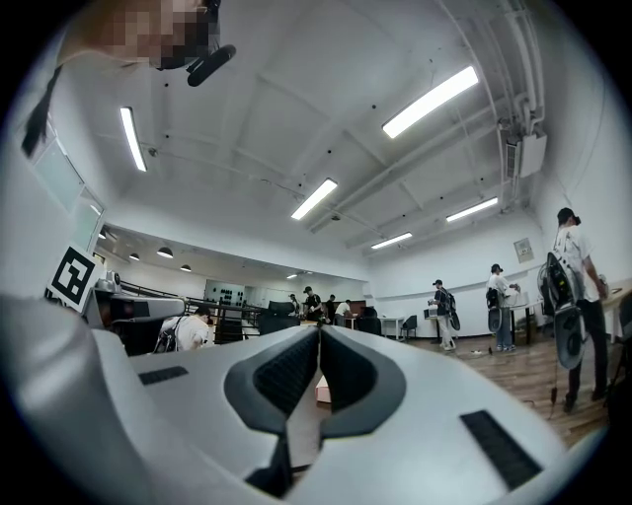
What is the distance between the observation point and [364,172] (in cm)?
268.1

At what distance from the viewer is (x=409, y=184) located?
270.2cm

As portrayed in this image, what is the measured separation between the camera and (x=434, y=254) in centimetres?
385.9

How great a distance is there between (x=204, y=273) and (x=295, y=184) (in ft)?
16.424

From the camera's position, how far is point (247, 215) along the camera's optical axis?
3.575 m

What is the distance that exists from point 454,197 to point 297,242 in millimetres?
4195

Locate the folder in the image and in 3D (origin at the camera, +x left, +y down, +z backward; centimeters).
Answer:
(321, 391), at (-0.7, 52.5, -44.8)

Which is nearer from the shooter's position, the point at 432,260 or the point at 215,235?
the point at 215,235

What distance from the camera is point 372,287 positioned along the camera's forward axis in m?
5.427

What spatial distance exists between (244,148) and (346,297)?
20.228 ft

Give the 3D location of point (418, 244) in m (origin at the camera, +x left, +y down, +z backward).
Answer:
(-3.203, -0.310, -4.326)

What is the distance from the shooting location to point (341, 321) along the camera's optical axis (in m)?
5.090

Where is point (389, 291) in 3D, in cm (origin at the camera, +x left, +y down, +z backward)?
(-244.9, 132.5, -485.4)

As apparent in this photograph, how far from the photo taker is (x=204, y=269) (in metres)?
5.070

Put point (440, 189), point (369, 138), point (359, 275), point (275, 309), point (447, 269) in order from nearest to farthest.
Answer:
point (275, 309) < point (369, 138) < point (440, 189) < point (447, 269) < point (359, 275)

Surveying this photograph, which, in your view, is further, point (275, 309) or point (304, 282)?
point (304, 282)

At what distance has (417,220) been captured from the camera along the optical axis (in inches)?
133.14

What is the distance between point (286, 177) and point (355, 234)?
2.836m
